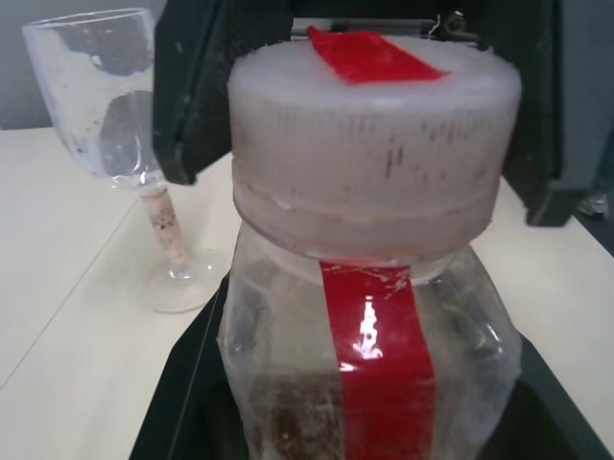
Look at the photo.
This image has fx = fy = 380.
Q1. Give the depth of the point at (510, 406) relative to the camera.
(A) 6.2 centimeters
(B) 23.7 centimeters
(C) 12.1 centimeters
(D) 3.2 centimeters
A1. (A) 6.2 centimeters

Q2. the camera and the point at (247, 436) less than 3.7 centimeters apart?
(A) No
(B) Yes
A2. (A) No

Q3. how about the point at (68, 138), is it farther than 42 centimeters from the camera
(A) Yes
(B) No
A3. (B) No

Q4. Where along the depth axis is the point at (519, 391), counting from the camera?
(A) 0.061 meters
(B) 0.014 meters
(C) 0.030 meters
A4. (A) 0.061 meters

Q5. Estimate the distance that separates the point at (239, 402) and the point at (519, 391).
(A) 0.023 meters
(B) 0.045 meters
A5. (B) 0.045 meters

